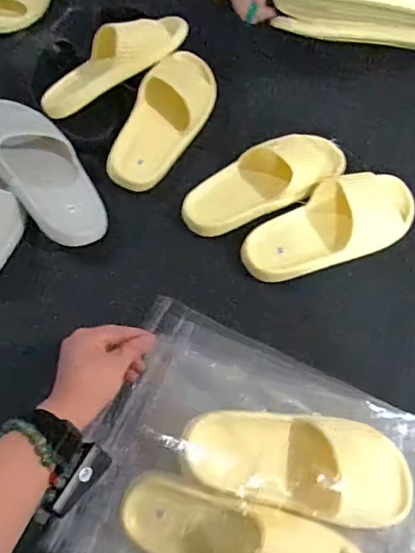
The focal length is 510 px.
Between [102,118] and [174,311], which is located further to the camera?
[102,118]

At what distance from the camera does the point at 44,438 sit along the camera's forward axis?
1.427 feet

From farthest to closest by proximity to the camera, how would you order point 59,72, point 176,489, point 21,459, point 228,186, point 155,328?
point 59,72 → point 228,186 → point 155,328 → point 176,489 → point 21,459

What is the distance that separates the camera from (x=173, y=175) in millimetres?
790

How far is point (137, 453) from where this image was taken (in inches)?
23.28

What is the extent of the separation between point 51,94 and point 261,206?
372 millimetres

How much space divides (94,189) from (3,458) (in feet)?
1.42

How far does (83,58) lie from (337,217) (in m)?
0.48

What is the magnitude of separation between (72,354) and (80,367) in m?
0.02

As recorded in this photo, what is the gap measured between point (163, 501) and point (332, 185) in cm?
45.7

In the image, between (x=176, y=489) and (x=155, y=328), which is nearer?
(x=176, y=489)

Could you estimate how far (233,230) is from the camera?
0.71 metres

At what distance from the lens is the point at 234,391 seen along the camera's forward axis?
594 mm

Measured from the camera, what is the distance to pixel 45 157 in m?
0.73

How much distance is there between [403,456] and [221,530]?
216 mm

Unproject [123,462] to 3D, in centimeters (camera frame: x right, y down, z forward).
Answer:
(-9.7, 21.5, 58.7)

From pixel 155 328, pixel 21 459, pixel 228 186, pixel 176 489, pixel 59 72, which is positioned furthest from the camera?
pixel 59 72

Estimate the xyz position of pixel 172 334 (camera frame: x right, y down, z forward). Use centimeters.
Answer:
(-4.4, 7.3, 64.1)

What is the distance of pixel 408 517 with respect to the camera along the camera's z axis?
543 millimetres

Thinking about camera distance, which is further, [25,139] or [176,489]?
[25,139]

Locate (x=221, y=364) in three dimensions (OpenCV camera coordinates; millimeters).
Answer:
(17, 106, 615)

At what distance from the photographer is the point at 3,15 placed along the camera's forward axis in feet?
3.02

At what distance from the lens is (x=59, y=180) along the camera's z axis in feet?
2.41
